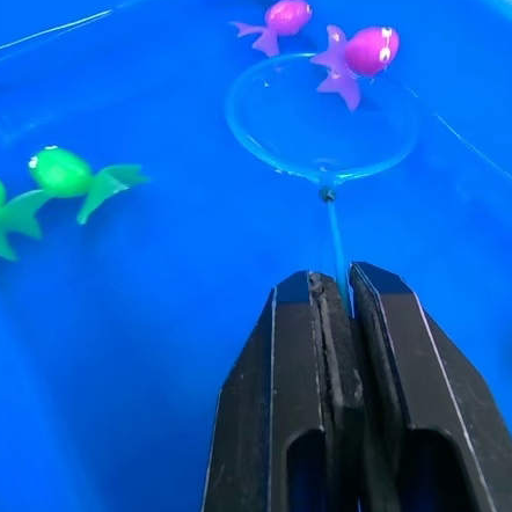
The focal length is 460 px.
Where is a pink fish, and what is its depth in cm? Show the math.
Position in the image: (363, 52)
Edge pixels: (330, 92), (369, 28)
Size in pixels = sqrt((369 - 330)^2 + (92 - 28)^2) = 75 px
Actual size: about 2.8 cm
Distance = focal length * actual size / size in pixels = 460 * 2.8 / 75 = 17.2 cm
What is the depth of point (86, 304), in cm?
14.0
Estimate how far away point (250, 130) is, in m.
0.161
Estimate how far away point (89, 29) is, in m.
0.193
